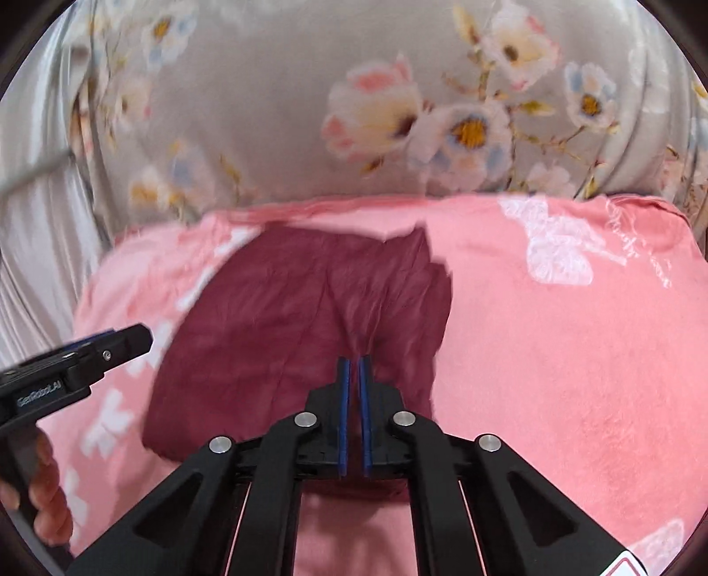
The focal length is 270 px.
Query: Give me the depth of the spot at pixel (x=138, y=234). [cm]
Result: 52.4
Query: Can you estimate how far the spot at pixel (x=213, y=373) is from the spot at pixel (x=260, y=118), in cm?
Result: 42.8
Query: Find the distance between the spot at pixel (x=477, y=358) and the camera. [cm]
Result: 23.2
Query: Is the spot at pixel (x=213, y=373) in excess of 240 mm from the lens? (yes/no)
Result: no
